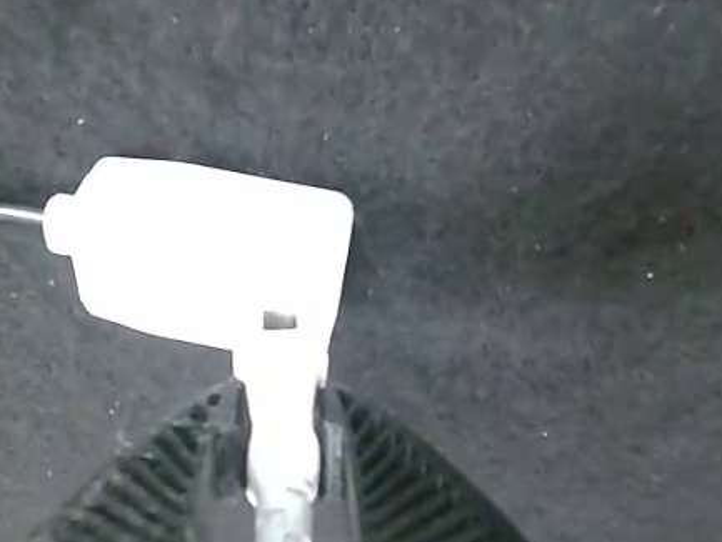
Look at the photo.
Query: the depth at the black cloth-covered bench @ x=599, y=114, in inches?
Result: 4.9
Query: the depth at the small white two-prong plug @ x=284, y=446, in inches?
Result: 4.7
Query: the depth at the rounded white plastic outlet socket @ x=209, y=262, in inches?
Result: 5.2
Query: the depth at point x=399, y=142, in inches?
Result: 5.2
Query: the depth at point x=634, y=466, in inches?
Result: 7.0
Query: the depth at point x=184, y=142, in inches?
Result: 5.3
